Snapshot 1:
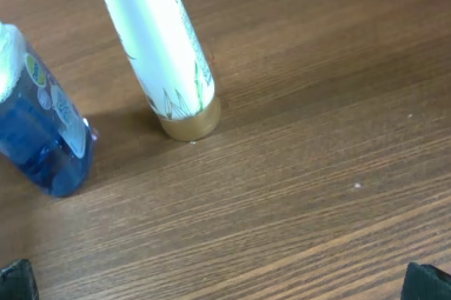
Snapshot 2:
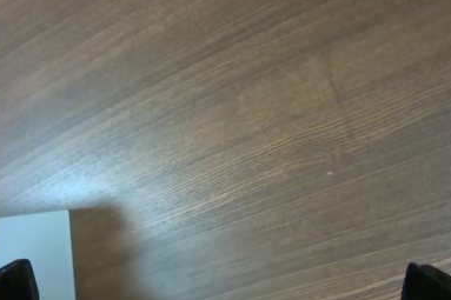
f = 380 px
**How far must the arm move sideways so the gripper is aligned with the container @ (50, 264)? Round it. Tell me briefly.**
Roughly 19cm left.

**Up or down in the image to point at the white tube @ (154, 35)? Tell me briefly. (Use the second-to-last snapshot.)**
Shift up.

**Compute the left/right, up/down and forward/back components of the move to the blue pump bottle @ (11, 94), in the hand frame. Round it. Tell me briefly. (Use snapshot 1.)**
13cm left, 0cm up and 14cm forward, relative to the hand.

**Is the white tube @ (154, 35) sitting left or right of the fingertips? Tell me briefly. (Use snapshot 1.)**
The white tube @ (154, 35)? left.

